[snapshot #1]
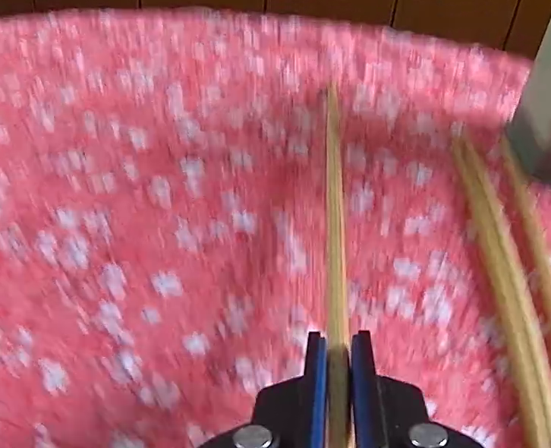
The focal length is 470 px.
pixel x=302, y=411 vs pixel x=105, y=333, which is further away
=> pixel x=105, y=333
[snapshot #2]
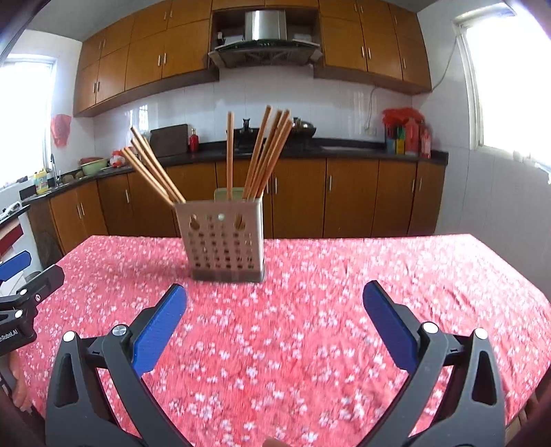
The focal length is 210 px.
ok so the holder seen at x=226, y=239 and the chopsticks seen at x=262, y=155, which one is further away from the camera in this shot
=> holder
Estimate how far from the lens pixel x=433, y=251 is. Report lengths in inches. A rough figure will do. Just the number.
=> 16
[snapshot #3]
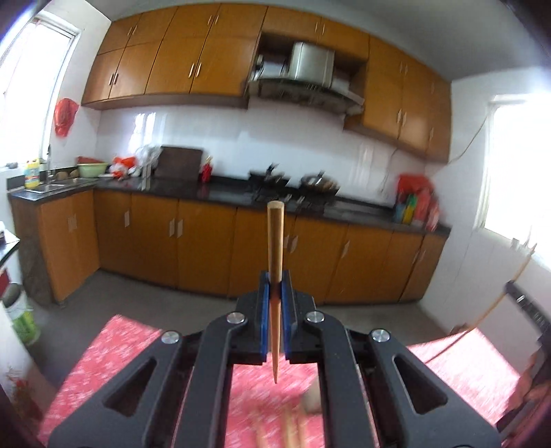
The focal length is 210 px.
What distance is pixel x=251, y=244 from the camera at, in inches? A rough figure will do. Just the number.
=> 55
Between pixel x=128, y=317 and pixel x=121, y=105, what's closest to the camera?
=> pixel x=128, y=317
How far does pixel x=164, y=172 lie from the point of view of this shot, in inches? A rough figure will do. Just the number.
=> 65
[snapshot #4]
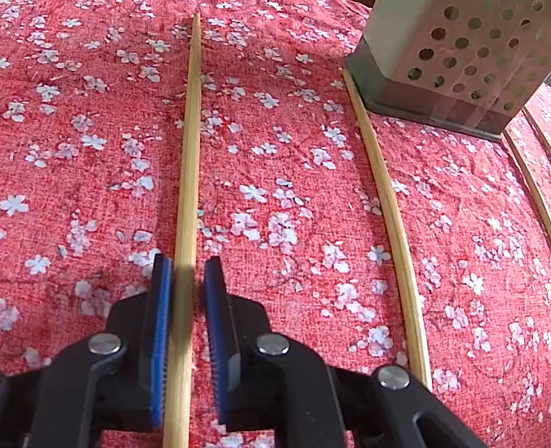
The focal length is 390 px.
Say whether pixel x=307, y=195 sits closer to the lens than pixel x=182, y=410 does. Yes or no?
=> no
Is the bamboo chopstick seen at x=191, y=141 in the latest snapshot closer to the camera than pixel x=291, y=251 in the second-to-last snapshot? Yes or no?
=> yes
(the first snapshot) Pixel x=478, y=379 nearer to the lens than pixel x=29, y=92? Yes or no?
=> yes
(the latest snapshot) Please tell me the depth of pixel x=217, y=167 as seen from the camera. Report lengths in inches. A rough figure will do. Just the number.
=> 6
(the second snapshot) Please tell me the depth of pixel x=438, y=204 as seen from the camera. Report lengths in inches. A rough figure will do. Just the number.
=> 60
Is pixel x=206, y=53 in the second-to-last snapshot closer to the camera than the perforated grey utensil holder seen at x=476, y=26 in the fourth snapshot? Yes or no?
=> no
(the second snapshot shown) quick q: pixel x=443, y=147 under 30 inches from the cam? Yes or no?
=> no
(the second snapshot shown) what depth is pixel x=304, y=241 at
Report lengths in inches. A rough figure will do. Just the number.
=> 19
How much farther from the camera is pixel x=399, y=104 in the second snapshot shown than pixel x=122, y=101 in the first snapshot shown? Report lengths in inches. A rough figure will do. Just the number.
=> 58
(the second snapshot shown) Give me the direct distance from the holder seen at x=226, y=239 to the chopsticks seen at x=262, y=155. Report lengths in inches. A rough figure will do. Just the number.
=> 5
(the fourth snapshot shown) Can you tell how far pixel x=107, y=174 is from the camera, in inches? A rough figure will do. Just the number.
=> 6
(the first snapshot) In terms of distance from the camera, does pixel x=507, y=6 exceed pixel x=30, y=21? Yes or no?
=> yes
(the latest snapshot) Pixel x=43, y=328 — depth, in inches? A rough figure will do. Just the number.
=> 4
